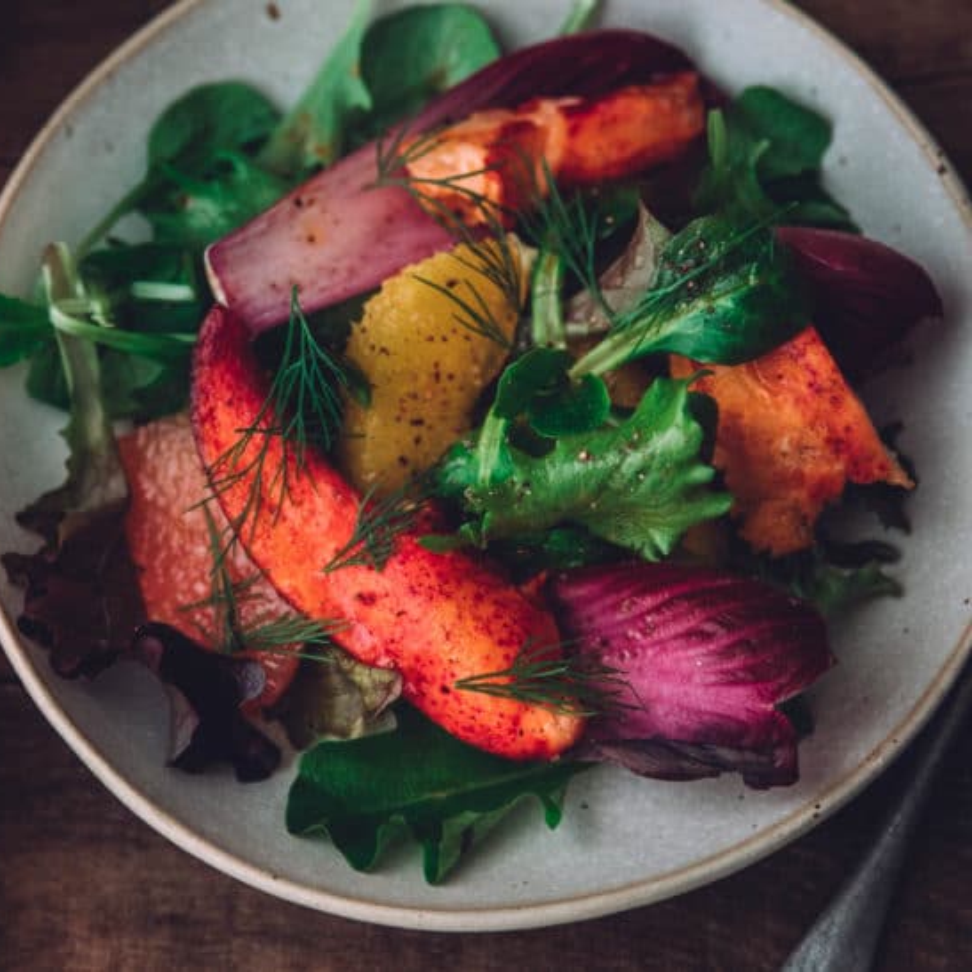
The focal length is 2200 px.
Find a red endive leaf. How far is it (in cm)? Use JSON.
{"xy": [693, 667], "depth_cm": 49.6}
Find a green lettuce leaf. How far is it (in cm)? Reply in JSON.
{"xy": [414, 795], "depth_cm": 51.6}
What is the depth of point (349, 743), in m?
0.52
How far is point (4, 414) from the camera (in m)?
0.55
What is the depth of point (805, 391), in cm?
50.3
